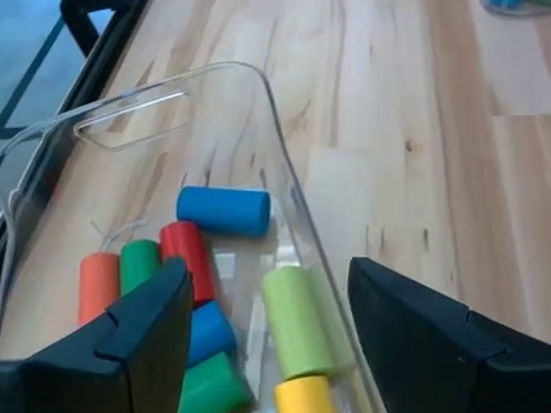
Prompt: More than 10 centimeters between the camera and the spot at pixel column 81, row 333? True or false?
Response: False

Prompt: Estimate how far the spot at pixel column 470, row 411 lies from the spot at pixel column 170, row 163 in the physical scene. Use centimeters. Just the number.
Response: 32.4

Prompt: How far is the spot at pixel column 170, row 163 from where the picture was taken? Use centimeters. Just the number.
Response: 35.7

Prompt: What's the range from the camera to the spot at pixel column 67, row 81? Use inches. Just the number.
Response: 78.5

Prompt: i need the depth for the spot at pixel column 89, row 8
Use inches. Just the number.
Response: 19.0

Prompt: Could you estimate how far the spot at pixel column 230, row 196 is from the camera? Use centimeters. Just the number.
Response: 28.5

